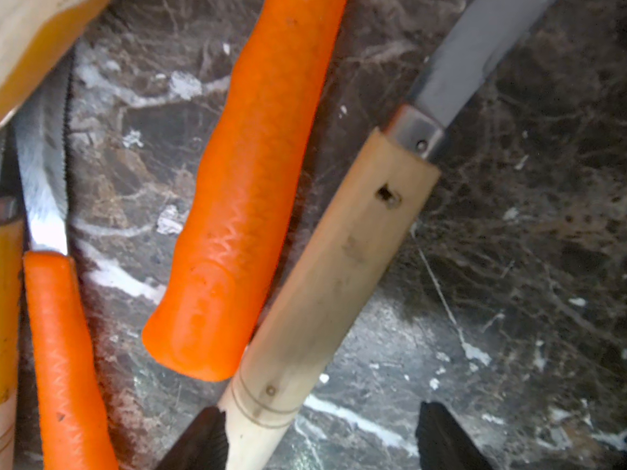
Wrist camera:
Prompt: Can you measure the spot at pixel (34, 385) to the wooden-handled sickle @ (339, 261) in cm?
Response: 14.2

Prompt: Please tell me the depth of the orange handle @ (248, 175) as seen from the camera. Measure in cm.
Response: 9.4

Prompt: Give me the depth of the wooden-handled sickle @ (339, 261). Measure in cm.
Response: 9.5

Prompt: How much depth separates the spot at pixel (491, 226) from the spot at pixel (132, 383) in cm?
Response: 3.9

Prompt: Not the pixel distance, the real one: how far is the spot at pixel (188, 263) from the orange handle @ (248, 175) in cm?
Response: 3.0

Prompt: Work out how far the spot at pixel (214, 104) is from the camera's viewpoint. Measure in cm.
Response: 10.5

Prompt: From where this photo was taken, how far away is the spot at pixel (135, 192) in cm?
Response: 11.7

